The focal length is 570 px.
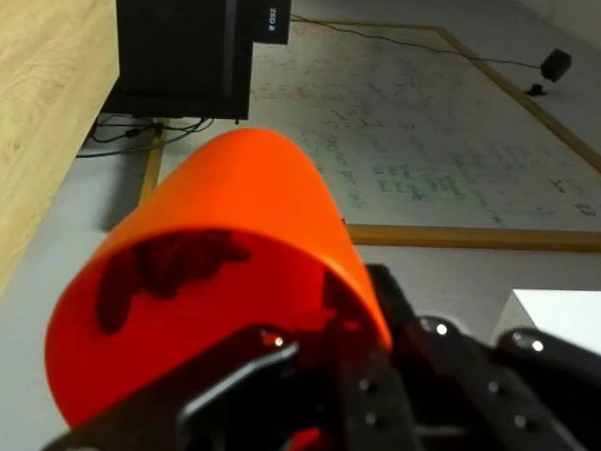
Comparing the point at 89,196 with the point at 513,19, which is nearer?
the point at 89,196

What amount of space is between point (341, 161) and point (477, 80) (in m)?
0.769

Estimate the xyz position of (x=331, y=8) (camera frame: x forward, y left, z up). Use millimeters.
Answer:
(2344, -117, 863)

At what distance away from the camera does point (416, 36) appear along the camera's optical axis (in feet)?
7.076

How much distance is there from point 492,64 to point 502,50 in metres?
0.187

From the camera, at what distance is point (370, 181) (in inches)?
47.74

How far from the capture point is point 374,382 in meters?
0.099

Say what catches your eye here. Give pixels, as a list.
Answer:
- cup (239,192)

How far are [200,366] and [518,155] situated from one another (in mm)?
1420

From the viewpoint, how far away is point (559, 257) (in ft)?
3.498

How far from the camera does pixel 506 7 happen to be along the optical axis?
2650 mm

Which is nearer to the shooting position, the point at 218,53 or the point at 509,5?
the point at 218,53

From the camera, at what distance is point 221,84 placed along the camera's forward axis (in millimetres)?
1117

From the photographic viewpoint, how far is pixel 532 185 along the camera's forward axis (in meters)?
1.290

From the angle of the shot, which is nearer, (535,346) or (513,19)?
(535,346)

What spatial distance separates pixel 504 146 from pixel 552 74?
0.593 meters

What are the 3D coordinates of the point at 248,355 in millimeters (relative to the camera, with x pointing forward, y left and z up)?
(112, 10, -26)

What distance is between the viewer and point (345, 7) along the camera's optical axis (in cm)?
236.8
